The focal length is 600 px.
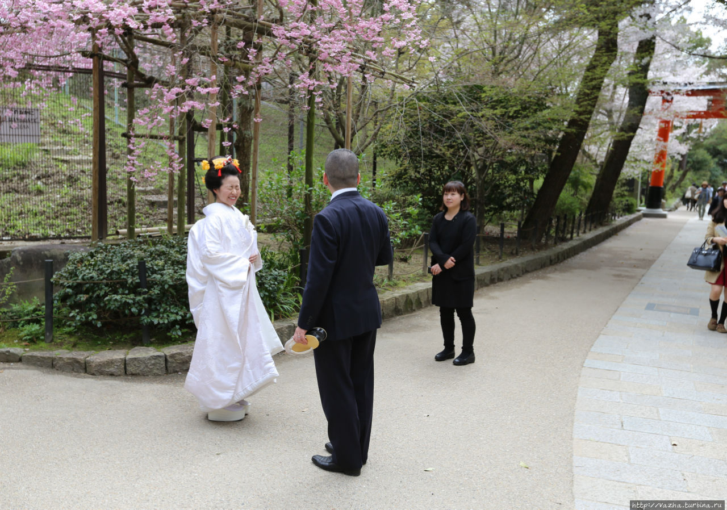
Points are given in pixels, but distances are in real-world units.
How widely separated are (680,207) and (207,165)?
4224cm

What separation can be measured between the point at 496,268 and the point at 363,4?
4.78m

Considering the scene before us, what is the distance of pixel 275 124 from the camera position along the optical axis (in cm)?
1180

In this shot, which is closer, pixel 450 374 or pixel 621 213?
pixel 450 374

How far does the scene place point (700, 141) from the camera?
43.9 metres

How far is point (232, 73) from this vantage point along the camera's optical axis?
7.24 metres

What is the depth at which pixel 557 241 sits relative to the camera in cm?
1424

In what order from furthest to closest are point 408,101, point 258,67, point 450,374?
point 408,101 → point 258,67 → point 450,374

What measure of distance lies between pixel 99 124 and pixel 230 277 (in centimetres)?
388

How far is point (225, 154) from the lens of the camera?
8414 mm

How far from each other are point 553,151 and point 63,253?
1128 cm

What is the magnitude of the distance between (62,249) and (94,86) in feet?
5.92

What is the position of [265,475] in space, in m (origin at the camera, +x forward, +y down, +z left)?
(3.44, 1.27, 0.56)

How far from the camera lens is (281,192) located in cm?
743

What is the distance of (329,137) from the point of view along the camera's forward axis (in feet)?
41.1

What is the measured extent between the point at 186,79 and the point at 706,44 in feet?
71.1

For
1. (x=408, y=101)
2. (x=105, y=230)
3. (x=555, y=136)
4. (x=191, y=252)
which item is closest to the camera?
(x=191, y=252)

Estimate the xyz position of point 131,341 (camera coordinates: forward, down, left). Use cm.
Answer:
(552, 80, 215)

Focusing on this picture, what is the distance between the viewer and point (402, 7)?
7.15 metres

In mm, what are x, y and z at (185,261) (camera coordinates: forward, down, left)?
(5930, 65, 1771)

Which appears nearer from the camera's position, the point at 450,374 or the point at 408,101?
the point at 450,374

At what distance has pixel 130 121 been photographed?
709 centimetres

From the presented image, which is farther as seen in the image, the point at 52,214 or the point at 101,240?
the point at 52,214
